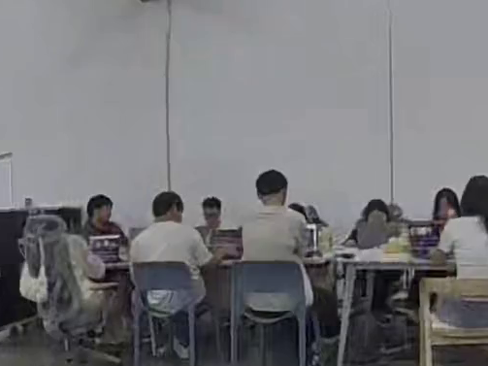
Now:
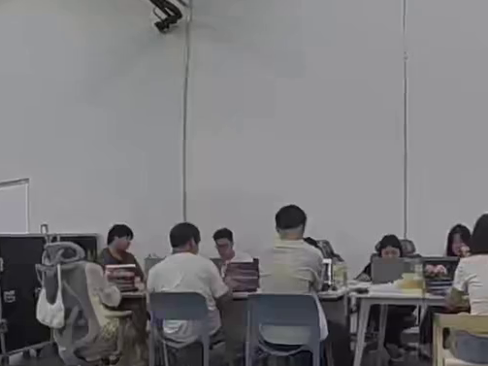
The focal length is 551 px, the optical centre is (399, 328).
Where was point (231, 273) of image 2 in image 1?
[216, 241]
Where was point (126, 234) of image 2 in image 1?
[106, 204]
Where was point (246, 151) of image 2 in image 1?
[230, 119]
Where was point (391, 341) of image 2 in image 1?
[378, 306]
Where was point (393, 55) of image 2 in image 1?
[378, 20]
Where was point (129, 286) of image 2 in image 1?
[113, 257]
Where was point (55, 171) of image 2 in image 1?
[38, 145]
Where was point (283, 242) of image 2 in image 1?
[266, 208]
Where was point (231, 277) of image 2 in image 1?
[216, 245]
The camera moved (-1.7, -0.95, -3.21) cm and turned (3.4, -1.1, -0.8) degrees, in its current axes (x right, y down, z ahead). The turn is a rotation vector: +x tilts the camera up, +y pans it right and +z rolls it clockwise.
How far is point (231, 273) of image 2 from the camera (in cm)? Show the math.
Same point in image 1: (216, 241)
Lens distortion: too large to triangulate
Estimated depth ≈ 407.3 cm
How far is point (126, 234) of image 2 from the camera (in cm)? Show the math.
Same point in image 1: (106, 204)
Lens distortion: too large to triangulate
Estimated depth ≈ 467.8 cm
